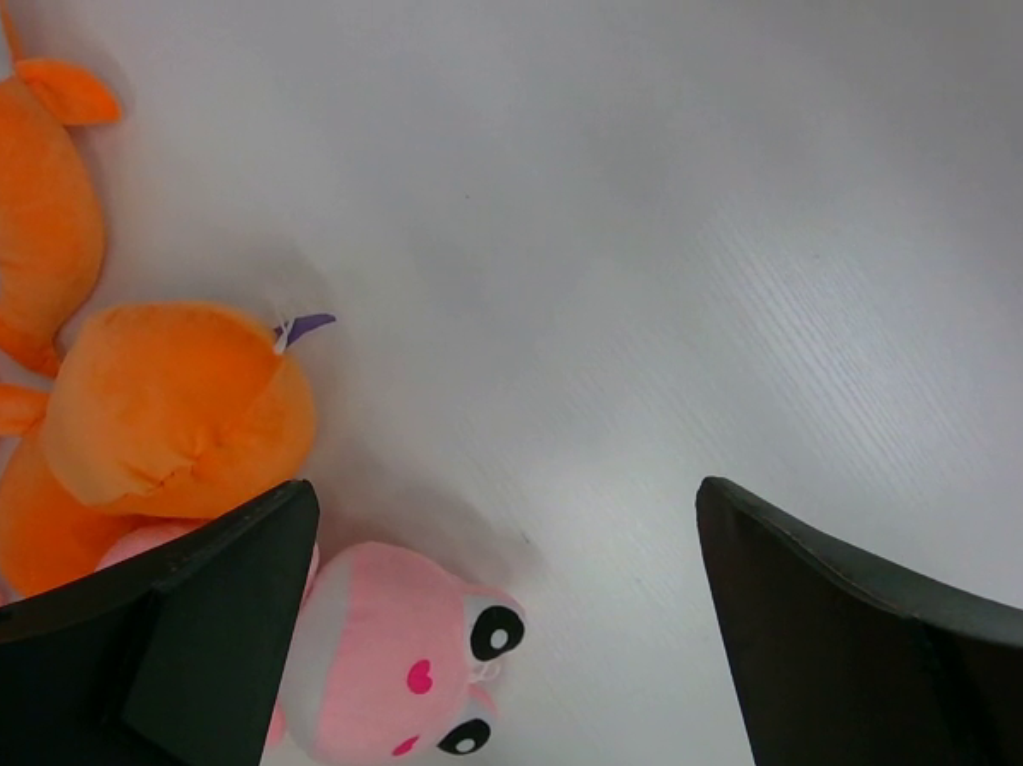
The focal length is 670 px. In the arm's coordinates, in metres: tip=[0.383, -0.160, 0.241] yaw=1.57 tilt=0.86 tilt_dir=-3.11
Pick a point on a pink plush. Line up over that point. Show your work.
Pink plush: at (397, 640)
Where the gripper would land: (527, 440)
Offset right in the picture ≈ -0.058 m
Offset up in the picture ≈ -0.086 m
Picture right, in the arm's axes = (cos(yaw), sin(yaw)) = (cos(1.57), sin(1.57)) = (0.001, 1.000)
Picture up, in the arm's axes = (-sin(yaw), cos(yaw)) = (-1.000, 0.001)
Move = offset right × picture right + offset up × picture up = -0.058 × (0.001, 1.000) + (-0.086) × (-1.000, 0.001) = (0.086, -0.058) m
New position = tip + move = (0.383, -0.160) + (0.086, -0.058) = (0.469, -0.218) m
Distance to move = √(0.086² + (-0.058)²) = 0.104 m
Lined up already (within 0.02 m)? 0.104 ≥ 0.02, so no
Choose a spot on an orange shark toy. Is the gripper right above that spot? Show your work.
Orange shark toy: at (21, 206)
Where the gripper would land: (527, 440)
Offset right in the picture ≈ -0.245 m
Offset up in the picture ≈ 0.119 m
Picture right, in the arm's axes = (cos(yaw), sin(yaw)) = (cos(1.57), sin(1.57)) = (0.001, 1.000)
Picture up, in the arm's axes = (-sin(yaw), cos(yaw)) = (-1.000, 0.001)
Move = offset right × picture right + offset up × picture up = -0.245 × (0.001, 1.000) + 0.119 × (-1.000, 0.001) = (-0.119, -0.245) m
New position = tip + move = (0.383, -0.160) + (-0.119, -0.245) = (0.264, -0.405) m
Distance to move = √((-0.119)² + (-0.245)²) = 0.272 m
Lined up (within 0.02 m)? 0.272 ≥ 0.02, so no
